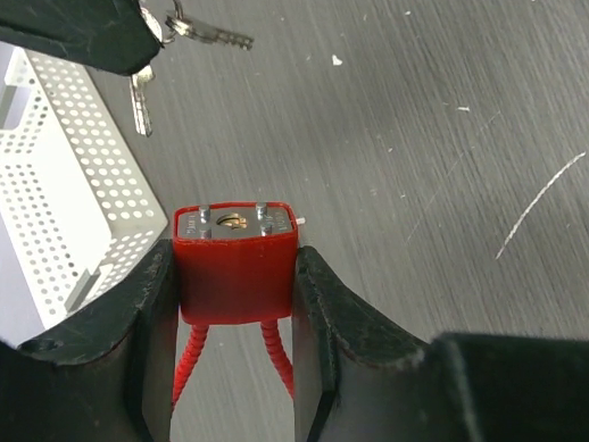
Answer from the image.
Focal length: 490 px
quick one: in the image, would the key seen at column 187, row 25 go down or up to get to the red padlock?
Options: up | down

down

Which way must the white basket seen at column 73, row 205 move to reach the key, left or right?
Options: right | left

right

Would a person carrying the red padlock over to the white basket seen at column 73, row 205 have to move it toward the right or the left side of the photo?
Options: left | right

left

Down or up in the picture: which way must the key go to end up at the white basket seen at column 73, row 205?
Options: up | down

down

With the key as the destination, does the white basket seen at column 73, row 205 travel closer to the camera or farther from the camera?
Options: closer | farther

closer

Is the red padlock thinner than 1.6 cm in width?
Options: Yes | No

No

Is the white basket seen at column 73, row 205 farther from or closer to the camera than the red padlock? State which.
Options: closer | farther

farther

